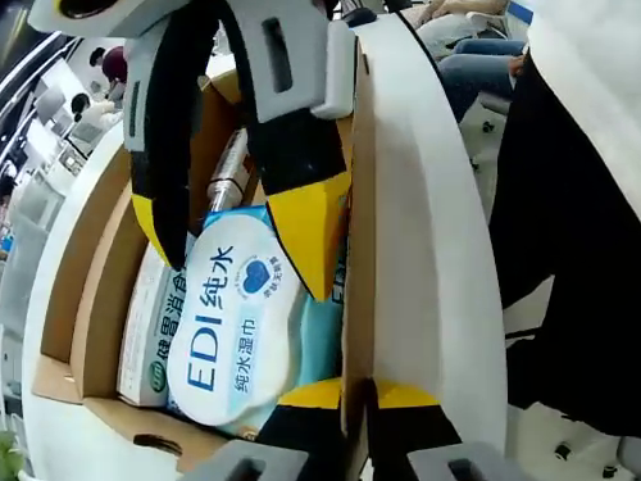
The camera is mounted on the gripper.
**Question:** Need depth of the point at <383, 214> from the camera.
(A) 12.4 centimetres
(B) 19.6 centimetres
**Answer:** B

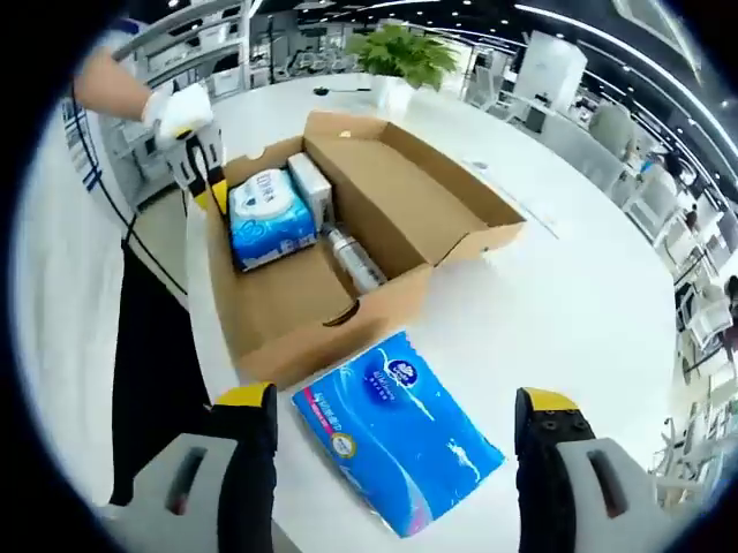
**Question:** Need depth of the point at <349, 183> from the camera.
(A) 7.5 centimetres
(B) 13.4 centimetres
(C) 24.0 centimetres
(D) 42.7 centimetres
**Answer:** C

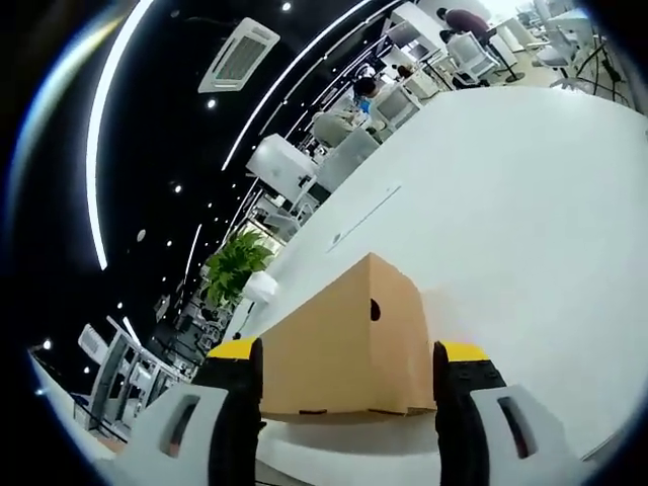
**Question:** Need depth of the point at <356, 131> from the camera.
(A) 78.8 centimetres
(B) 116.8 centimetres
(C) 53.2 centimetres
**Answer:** B

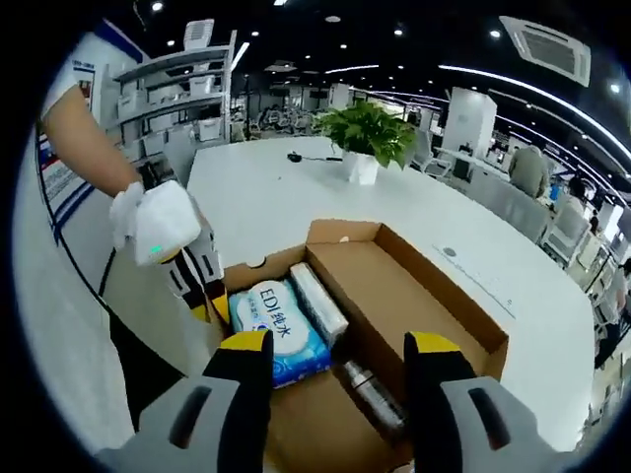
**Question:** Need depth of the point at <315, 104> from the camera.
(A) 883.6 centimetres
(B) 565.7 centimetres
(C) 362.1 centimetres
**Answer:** B

